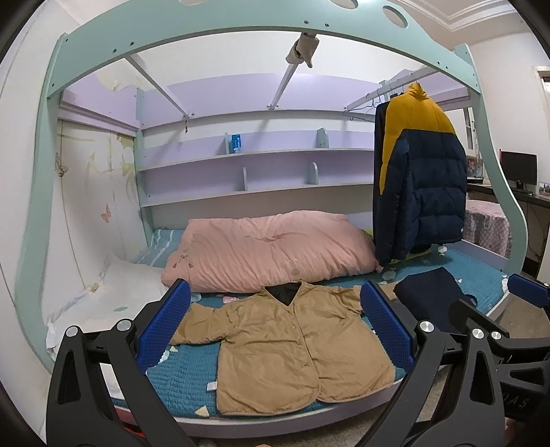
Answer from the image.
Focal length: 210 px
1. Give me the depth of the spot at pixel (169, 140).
123.5 centimetres
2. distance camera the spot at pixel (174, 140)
124.0 centimetres
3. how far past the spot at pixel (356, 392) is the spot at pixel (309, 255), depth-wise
49.8 centimetres
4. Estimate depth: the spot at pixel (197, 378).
43.2 centimetres
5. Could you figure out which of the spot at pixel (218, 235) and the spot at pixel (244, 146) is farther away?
the spot at pixel (244, 146)
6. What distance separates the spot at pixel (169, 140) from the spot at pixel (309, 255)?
116.0 centimetres
